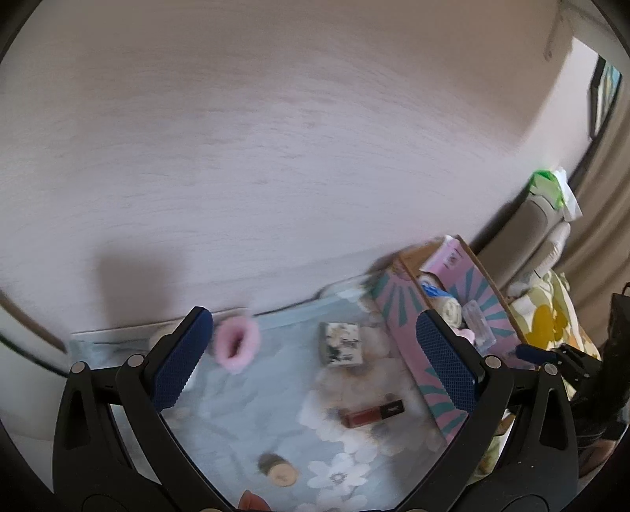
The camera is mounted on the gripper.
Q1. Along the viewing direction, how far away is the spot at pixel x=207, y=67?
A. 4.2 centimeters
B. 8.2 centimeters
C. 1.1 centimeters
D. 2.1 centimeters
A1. B.

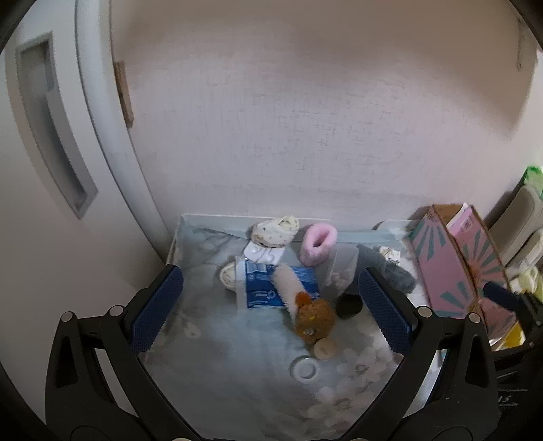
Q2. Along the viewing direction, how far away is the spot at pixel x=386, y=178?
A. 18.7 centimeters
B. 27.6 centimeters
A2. B.

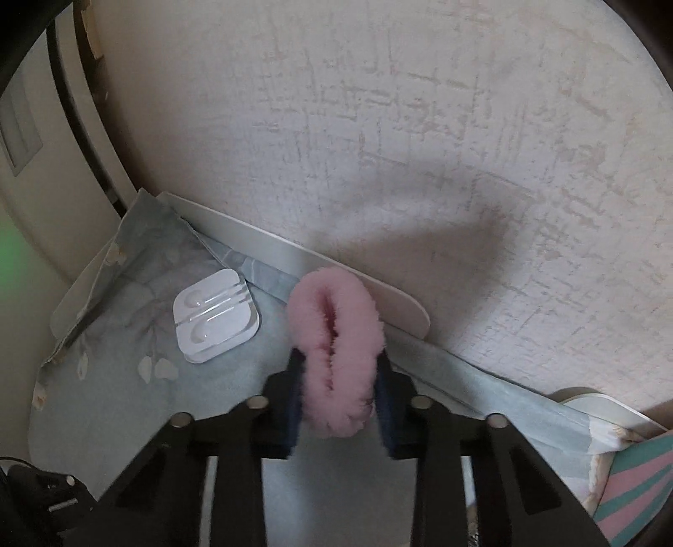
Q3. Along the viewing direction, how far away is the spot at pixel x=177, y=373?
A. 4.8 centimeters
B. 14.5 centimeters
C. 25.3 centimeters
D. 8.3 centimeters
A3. B.

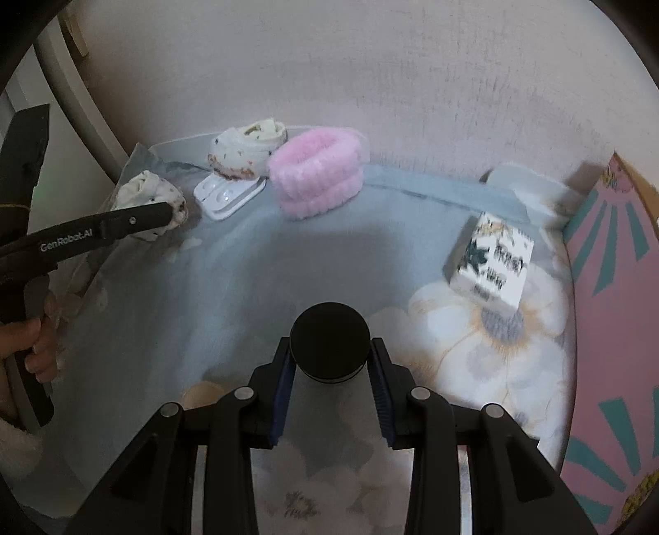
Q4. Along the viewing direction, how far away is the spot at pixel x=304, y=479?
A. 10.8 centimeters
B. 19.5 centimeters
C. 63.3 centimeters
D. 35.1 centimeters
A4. A.

